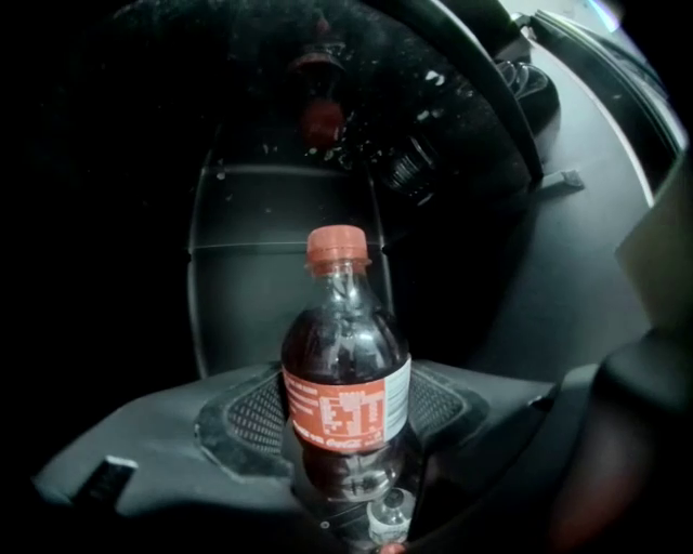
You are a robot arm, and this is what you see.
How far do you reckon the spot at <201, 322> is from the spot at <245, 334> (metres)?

0.062 m.

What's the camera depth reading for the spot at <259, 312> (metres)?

0.200 m.

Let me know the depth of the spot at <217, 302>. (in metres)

0.181 m.

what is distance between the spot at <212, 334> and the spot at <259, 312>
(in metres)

0.072 m.

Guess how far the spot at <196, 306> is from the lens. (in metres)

0.169 m.

